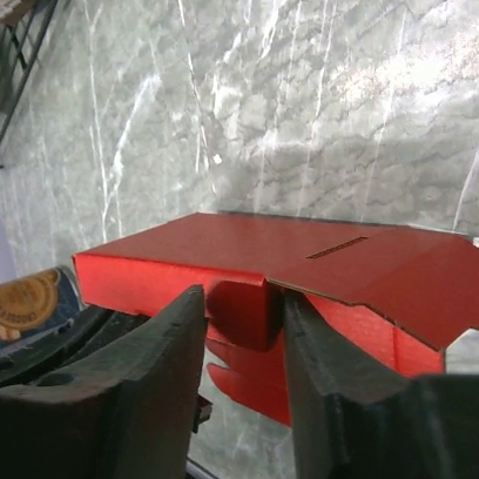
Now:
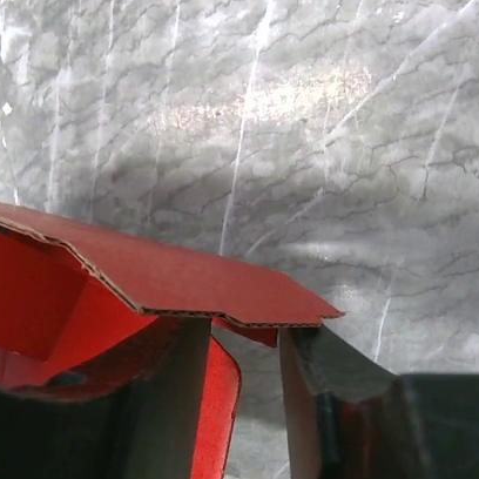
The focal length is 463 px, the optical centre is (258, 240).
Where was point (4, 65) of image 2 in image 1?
[216, 120]
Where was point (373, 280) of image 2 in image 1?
out of view
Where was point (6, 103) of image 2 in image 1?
[217, 154]
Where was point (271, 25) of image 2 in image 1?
out of view
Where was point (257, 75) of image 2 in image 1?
out of view
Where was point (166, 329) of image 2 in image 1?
on the gripper
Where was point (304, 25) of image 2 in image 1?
out of view
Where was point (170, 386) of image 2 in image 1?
on the gripper
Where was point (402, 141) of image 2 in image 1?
out of view
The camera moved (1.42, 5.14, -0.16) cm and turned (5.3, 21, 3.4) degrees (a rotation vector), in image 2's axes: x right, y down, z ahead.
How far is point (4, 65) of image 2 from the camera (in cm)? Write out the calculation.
Match in image 1: (216, 120)
Lens distortion: small
Corrected for the turn = (216, 120) rotated by (-5.3, -21, -3.4) degrees = (26, 163)
Shift in y = 163 - 65 = 98 px
Pixels from centre = 163 - 240 = -77 px
Depth = (focal length * move down - pixels from centre * move ahead) / shift = (463 * 5.14 - (-77) * (-0.16)) / 98 = (2379.82 - 12.32) / 98 = 2367.5 / 98 = 24.2 cm
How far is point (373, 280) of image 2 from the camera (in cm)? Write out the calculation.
Match in image 1: out of view, so can't triangulate
Depth by eye ~ 18.2 cm
